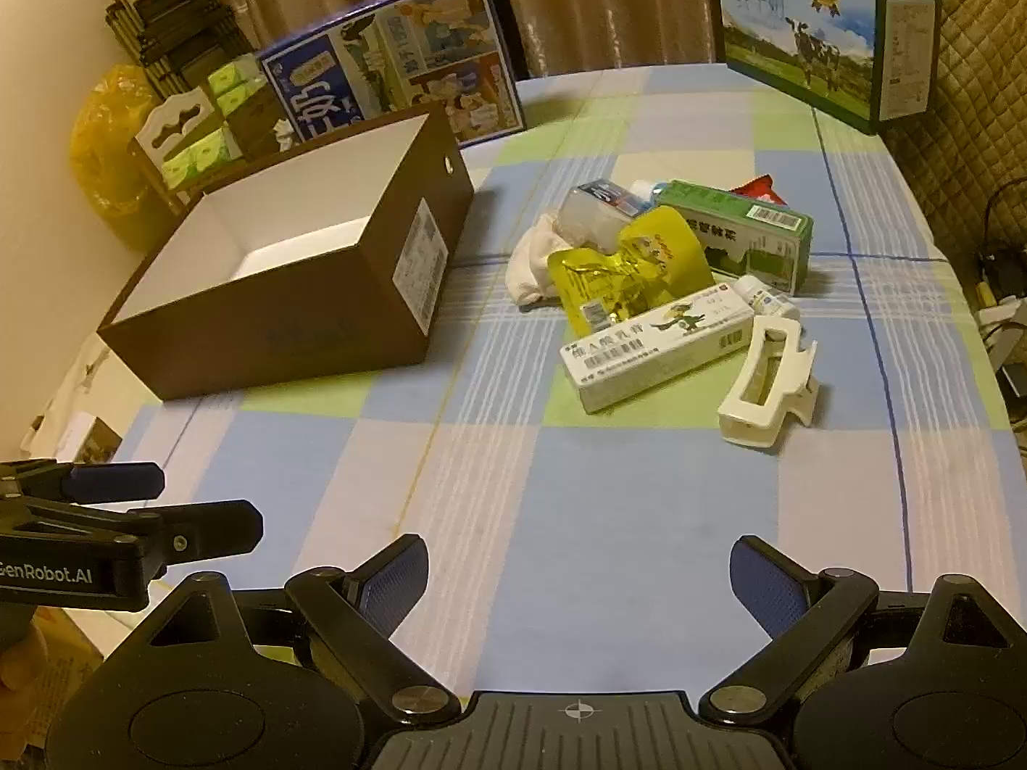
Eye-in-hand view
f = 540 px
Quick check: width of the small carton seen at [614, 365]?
approx. 1.9 in
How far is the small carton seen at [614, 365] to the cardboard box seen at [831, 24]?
approx. 18.9 in
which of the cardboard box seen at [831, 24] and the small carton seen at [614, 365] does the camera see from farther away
the cardboard box
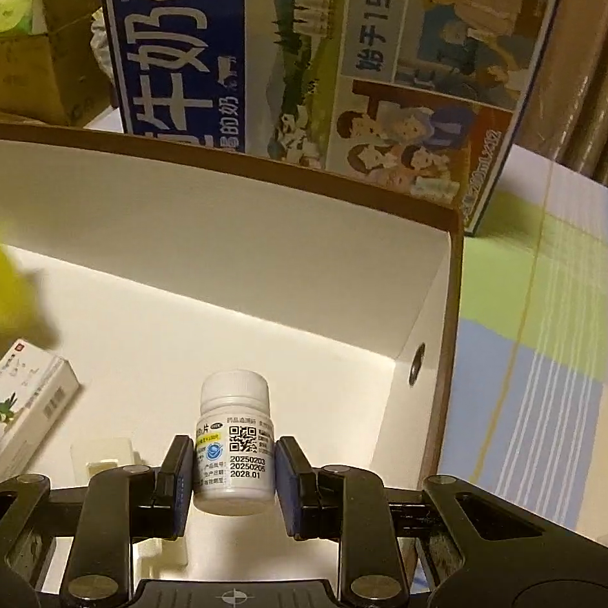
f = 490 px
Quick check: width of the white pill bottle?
approx. 0.8 in
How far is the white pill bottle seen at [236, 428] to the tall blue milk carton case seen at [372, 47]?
approx. 9.7 in
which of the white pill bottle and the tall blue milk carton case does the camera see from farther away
the tall blue milk carton case
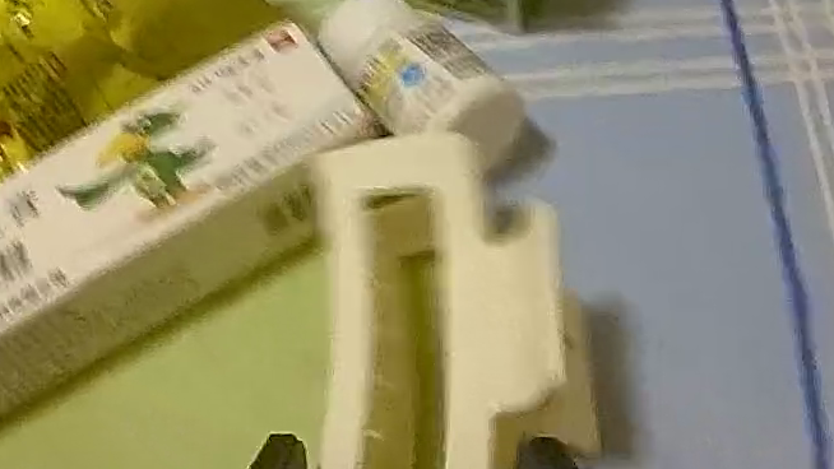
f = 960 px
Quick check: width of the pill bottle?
approx. 1.0 in
